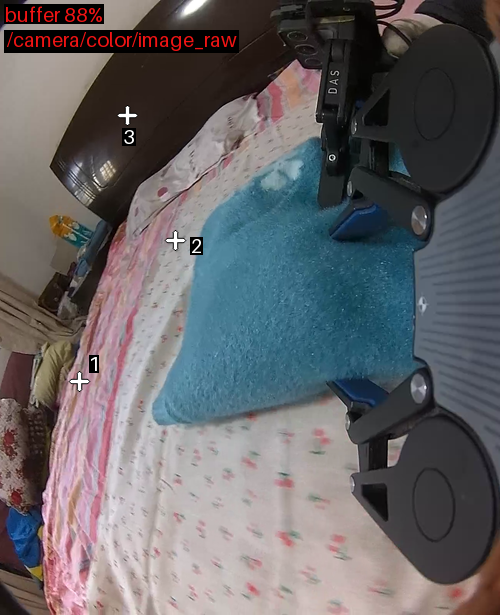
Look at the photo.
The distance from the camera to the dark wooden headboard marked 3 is 94.0 cm.
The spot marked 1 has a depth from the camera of 67.7 cm.
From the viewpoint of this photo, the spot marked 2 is 63.9 cm away.
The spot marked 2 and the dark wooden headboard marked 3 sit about 83.8 cm from each other.
